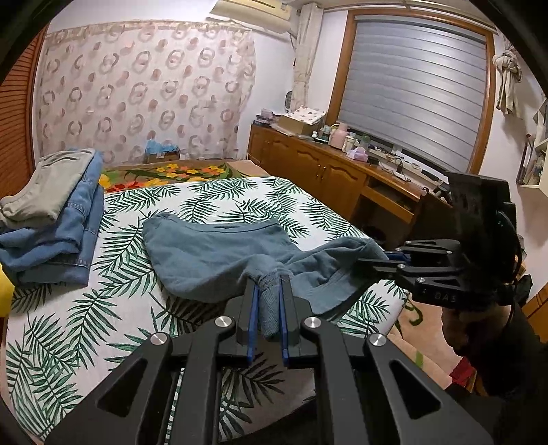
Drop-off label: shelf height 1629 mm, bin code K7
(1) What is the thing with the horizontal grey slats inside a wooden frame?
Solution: A window blind
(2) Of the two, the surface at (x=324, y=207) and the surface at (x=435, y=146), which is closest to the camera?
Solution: the surface at (x=324, y=207)
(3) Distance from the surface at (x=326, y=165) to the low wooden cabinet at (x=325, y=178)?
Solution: about 0.3 ft
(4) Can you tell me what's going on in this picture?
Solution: A black gripper is held over a bed with a leaf-patterned sheet, where a grey-blue garment is spread out near a stack of folded clothes, in a room with a wooden cabinet and a window.
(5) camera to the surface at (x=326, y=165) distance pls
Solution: about 5.0 ft
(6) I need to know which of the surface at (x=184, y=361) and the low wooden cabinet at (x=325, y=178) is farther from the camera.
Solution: the low wooden cabinet at (x=325, y=178)
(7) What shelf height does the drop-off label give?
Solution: The label gives a shelf height of 1629 mm.
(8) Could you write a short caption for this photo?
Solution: A gripper reaches over a garment laid out on a leaf-print bed.
